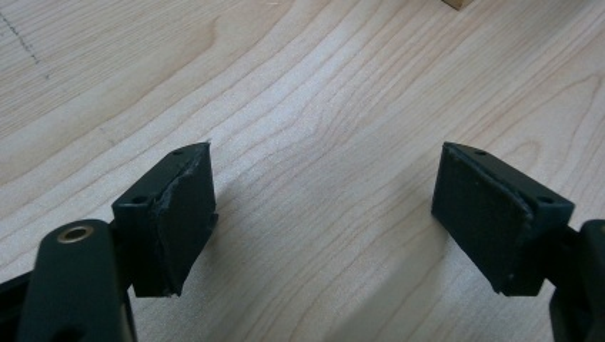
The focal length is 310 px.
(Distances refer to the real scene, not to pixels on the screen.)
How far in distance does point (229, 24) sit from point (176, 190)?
0.332 feet

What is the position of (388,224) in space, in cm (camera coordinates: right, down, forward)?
(2.8, 1.7, 10.1)

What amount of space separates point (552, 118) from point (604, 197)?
0.107 feet

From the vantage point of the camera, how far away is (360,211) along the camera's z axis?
102 mm

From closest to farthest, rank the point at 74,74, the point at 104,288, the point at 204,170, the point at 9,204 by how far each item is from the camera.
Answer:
the point at 104,288 → the point at 204,170 → the point at 9,204 → the point at 74,74

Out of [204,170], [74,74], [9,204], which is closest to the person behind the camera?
[204,170]

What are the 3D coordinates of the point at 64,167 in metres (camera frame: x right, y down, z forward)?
(-0.084, -0.001, 0.108)

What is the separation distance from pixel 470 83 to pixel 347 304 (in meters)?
0.100

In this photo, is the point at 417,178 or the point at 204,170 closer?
the point at 204,170

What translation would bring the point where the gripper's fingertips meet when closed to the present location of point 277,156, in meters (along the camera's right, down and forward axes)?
(-0.014, -0.001, 0.003)

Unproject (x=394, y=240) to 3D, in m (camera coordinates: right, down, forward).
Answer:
(0.029, 0.022, 0.098)

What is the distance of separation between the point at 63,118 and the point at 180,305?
0.281 ft

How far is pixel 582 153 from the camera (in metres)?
0.112

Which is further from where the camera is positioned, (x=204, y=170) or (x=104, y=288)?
(x=204, y=170)

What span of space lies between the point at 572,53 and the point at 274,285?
0.516 feet

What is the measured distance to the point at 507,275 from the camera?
64mm

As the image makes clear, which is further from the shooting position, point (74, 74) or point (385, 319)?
point (74, 74)

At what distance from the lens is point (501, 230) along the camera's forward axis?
0.064 m

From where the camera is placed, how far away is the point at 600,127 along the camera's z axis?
0.117 meters

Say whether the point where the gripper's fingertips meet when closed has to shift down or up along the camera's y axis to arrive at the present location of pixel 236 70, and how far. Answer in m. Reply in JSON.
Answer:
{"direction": "up", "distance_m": 0.037}

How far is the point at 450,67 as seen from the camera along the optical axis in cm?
12.9

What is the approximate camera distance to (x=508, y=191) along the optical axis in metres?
0.061

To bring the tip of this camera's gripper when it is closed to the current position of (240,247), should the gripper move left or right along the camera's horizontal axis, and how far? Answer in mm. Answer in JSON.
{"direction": "left", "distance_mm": 24}

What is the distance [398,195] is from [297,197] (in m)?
0.034

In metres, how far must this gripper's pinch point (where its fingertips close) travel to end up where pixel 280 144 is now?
0.015

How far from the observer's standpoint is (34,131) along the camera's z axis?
114 mm

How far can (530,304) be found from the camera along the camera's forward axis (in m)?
0.090
